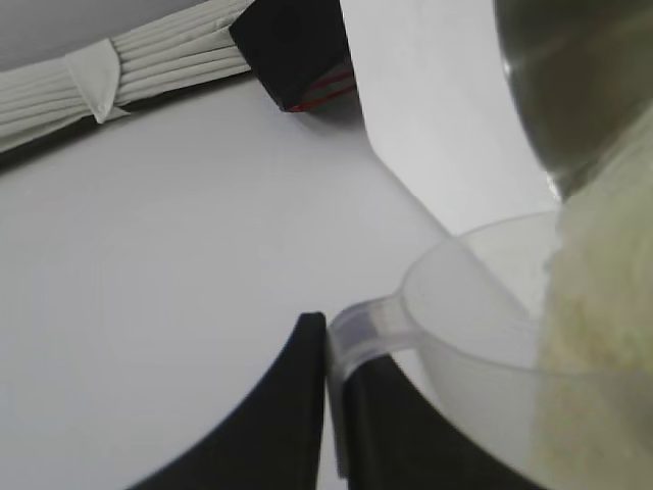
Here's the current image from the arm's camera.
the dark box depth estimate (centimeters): 66.8
